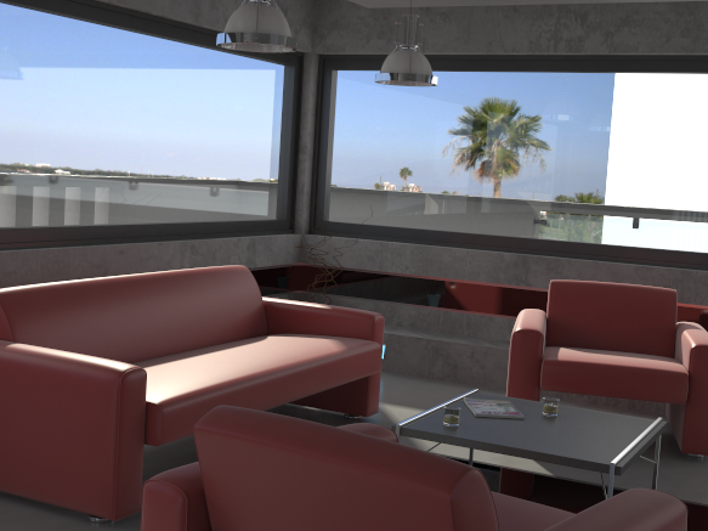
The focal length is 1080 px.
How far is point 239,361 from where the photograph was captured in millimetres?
5478

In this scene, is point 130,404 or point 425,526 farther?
point 130,404

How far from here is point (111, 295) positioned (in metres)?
5.50

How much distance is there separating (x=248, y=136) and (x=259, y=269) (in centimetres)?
103

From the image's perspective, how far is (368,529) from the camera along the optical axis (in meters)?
2.56

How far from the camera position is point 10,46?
5977mm

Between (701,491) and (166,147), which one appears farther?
(166,147)

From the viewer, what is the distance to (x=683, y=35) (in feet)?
24.8

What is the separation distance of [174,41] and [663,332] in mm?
3771

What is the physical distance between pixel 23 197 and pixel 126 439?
2343mm

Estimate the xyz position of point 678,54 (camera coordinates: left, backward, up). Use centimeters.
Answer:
(-226, -764, 148)

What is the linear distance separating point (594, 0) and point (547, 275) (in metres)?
2.21

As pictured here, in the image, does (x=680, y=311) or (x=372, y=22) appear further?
(x=372, y=22)

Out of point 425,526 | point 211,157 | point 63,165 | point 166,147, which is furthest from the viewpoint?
point 211,157

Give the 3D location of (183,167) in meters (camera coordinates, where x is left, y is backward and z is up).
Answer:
(1.21, -7.60, 0.70)

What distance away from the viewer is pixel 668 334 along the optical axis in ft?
22.6

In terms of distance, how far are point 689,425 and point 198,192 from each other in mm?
3715

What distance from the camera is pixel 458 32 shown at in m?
8.28

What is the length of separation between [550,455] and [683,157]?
4009mm

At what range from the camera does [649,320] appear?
6.93 meters

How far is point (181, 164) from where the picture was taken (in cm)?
758

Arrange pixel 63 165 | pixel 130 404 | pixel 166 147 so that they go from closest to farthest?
1. pixel 130 404
2. pixel 63 165
3. pixel 166 147

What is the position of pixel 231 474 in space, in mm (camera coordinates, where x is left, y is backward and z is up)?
(320, -2793, -544)
